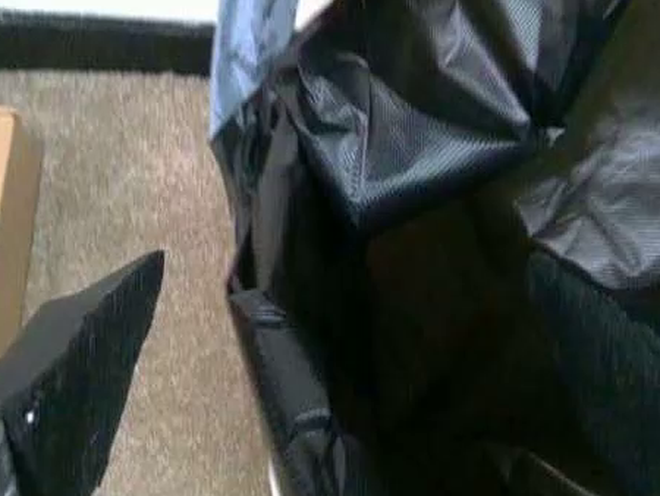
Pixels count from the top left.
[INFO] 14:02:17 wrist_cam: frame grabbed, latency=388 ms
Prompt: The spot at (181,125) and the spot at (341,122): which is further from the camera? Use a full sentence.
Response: Depth comparison of the spot at (181,125) and the spot at (341,122): the farther is the spot at (181,125).

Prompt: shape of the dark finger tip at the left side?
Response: tapered to a point

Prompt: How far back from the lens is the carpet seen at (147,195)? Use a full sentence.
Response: The camera sees the carpet seen at (147,195) at a depth of 43.4 cm.

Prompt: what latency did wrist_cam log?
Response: 388 ms

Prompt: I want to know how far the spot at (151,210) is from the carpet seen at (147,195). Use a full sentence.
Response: Between the spot at (151,210) and the carpet seen at (147,195), the distance is 1.2 cm.

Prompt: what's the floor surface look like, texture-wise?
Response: speckled, carpet-like

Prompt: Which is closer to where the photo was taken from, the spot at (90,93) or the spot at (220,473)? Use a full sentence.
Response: Of the spot at (90,93) and the spot at (220,473), the lower depth value goes to the spot at (220,473).

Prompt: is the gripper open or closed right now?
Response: The gripper is open, with its two dark fingers well apart.

